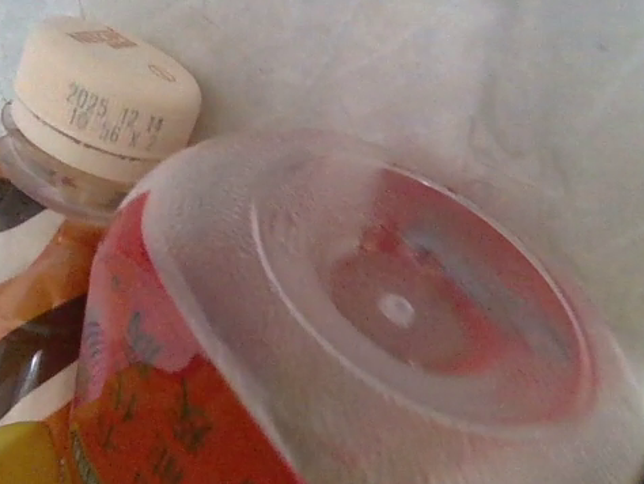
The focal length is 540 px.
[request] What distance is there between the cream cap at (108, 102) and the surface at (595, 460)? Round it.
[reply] around 4 in
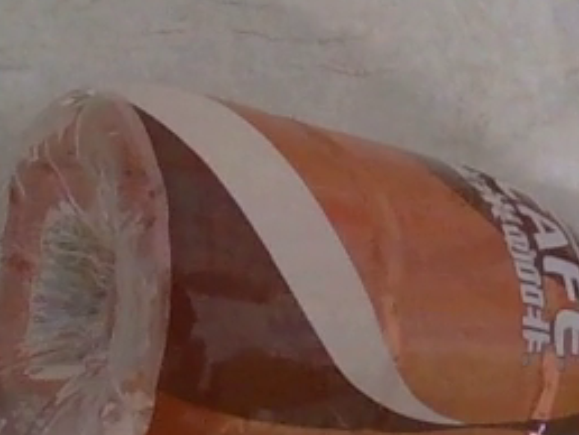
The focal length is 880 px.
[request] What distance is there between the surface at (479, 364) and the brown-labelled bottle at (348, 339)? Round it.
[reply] around 1 in
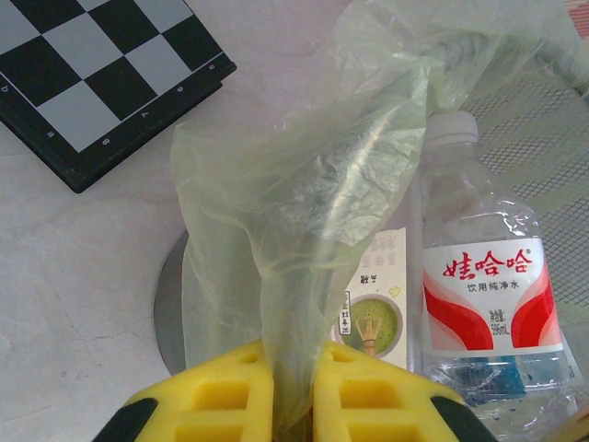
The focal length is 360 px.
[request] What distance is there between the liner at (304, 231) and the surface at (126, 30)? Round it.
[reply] around 12 in
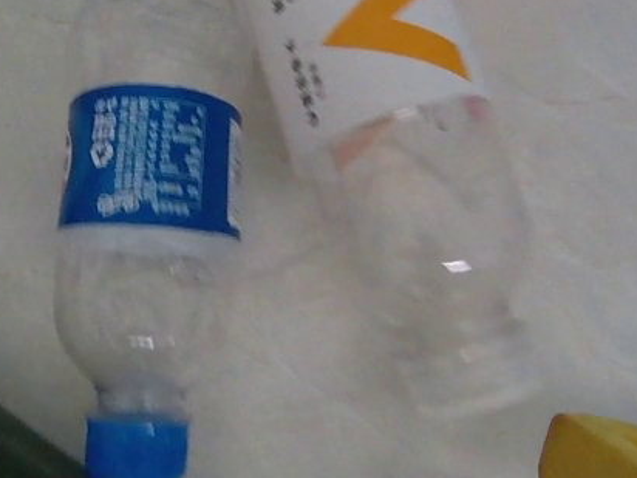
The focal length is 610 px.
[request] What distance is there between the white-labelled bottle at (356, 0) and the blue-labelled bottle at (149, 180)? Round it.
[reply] around 3 in
